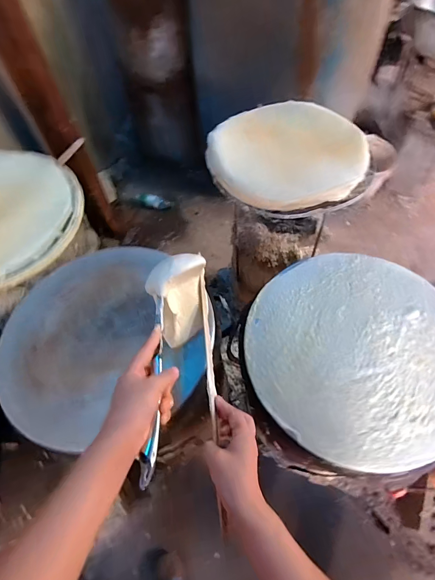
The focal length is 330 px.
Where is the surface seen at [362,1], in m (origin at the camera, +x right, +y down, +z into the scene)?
(0.538, -1.068, 1.214)

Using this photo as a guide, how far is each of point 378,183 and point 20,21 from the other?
1761 mm

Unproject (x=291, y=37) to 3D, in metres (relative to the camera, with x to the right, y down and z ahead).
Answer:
(0.289, -0.992, 1.287)

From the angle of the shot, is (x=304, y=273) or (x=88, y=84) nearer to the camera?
(x=304, y=273)

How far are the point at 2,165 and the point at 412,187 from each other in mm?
1941

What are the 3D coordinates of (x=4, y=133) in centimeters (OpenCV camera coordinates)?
(-81.7, -60.2, 126.5)

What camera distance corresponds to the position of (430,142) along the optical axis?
1.685 m

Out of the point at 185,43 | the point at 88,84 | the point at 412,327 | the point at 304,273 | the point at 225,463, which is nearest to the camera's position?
the point at 225,463

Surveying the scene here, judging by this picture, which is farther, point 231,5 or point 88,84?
point 88,84

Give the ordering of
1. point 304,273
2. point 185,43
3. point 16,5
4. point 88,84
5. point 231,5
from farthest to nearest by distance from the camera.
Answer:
point 88,84, point 185,43, point 231,5, point 16,5, point 304,273

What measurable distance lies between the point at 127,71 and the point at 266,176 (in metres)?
1.461

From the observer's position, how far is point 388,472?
1.543ft

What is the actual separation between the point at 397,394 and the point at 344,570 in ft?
3.037

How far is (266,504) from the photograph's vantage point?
0.388 metres

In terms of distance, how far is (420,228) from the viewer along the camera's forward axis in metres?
1.786

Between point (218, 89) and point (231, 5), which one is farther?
point (218, 89)

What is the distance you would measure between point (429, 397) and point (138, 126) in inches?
76.09

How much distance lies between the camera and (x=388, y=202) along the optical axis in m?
1.893

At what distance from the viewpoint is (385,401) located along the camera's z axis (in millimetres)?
508

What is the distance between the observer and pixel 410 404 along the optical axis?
0.503m

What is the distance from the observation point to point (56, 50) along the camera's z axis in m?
1.597

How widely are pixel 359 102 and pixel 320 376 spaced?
1.730 meters

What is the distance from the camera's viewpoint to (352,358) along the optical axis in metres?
0.543
